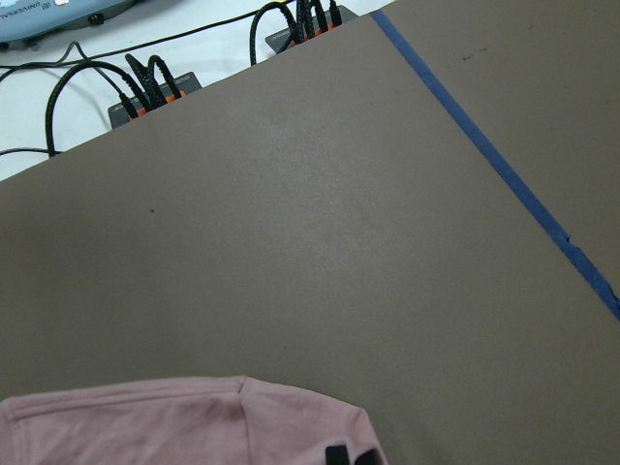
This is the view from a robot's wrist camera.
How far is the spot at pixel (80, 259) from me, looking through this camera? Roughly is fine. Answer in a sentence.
From the viewpoint of this photo, the spot at pixel (80, 259) is 29 cm away.
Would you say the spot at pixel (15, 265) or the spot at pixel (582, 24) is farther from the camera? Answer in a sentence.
Given the spot at pixel (15, 265) and the spot at pixel (582, 24), the farther one from the lens is the spot at pixel (582, 24).
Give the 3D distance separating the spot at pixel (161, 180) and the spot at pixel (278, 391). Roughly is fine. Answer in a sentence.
The real-world distance between the spot at pixel (161, 180) and the spot at pixel (278, 391) is approximately 16 cm.
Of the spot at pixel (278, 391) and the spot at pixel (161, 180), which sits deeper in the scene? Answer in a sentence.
From the camera's viewpoint, the farther of the spot at pixel (278, 391) and the spot at pixel (161, 180) is the spot at pixel (161, 180).
